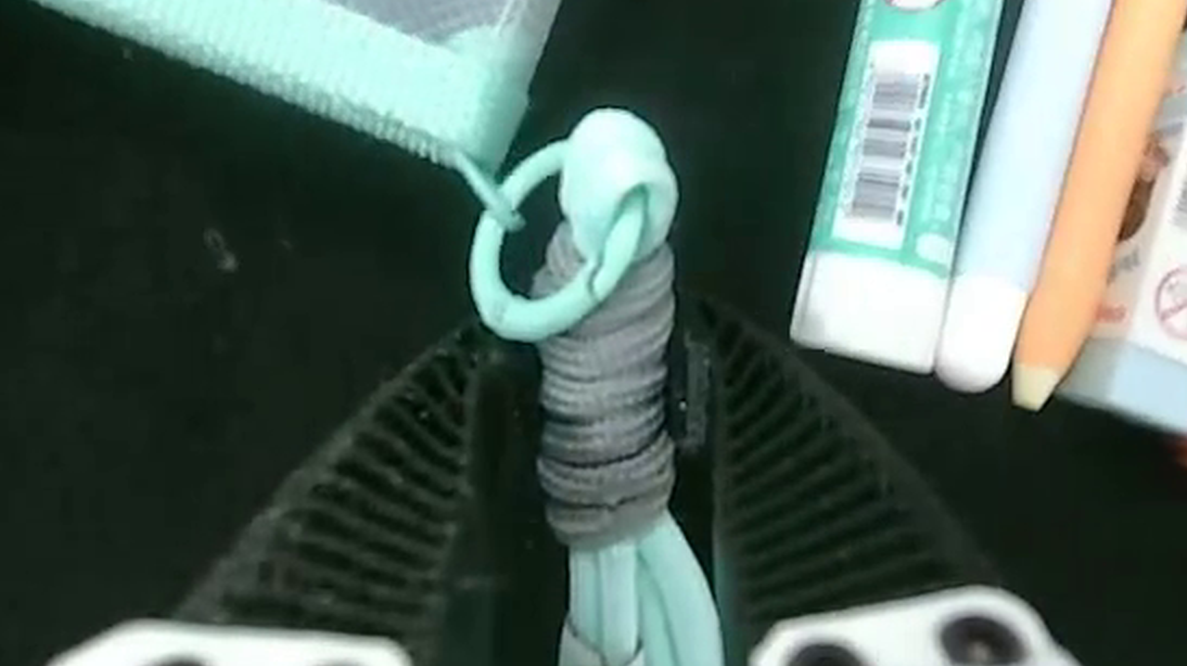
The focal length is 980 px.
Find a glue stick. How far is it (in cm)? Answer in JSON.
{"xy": [875, 276], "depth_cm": 13.3}
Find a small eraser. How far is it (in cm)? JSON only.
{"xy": [1146, 367], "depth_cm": 13.8}
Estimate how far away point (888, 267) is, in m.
0.133
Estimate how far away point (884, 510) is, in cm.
9.5
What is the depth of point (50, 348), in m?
0.142
